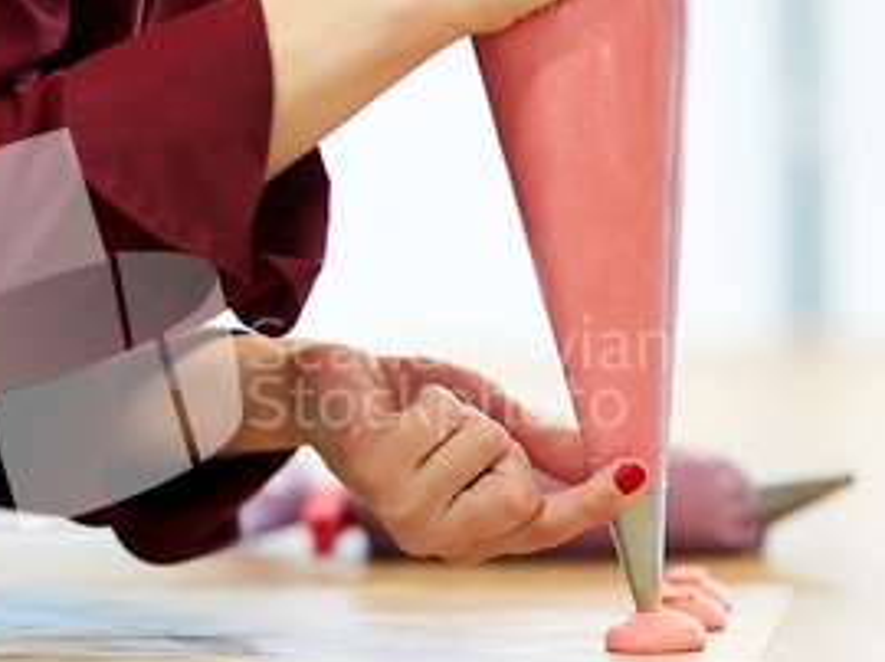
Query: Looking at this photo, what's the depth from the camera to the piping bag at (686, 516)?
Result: 53.4 in
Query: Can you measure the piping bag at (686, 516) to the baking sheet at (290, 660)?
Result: 16.9 in
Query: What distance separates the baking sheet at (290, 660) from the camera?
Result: 39.2 in
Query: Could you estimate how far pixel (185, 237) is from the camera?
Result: 34.6 in
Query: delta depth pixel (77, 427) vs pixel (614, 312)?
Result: 7.4 in
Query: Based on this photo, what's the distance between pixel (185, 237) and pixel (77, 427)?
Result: 10.7 in
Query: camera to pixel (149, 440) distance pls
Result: 45.9 in
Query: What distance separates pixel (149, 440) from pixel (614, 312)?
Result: 11.7 in
